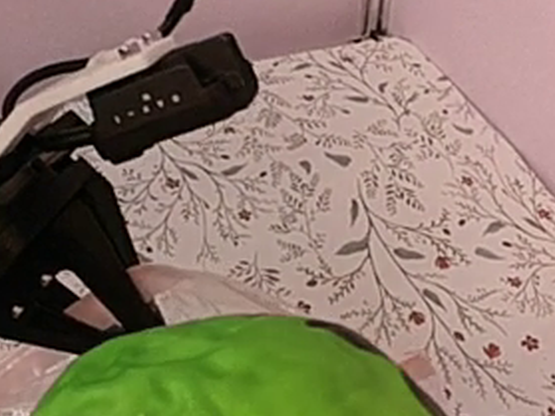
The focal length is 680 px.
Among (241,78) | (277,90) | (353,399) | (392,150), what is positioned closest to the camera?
(353,399)

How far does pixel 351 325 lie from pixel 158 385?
0.524 metres

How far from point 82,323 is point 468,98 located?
0.690 meters

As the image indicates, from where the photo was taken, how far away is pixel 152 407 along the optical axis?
0.076m

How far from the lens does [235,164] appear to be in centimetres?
73.7

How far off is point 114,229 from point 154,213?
43.7 cm

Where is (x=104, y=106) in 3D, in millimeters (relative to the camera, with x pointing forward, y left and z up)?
(207, 54, 32)

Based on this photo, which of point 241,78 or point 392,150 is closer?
point 241,78

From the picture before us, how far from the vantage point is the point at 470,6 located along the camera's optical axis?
783mm

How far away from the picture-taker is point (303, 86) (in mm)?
846

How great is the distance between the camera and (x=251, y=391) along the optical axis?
0.258 feet

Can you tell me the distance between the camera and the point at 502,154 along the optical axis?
76.3 cm

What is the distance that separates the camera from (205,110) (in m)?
0.205

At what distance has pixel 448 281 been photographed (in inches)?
24.70

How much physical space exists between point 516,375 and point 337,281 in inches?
7.28

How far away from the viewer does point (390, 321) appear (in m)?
0.594

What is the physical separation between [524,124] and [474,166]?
0.265ft

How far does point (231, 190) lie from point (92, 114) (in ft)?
1.640

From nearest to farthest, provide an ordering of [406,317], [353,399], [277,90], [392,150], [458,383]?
[353,399] < [458,383] < [406,317] < [392,150] < [277,90]

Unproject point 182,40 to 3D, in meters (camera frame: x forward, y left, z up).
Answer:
(0.889, 0.126, 0.226)

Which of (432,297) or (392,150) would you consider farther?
(392,150)

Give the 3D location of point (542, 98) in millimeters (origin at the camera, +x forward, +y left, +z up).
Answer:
(709, -293, 125)

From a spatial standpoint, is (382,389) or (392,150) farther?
(392,150)
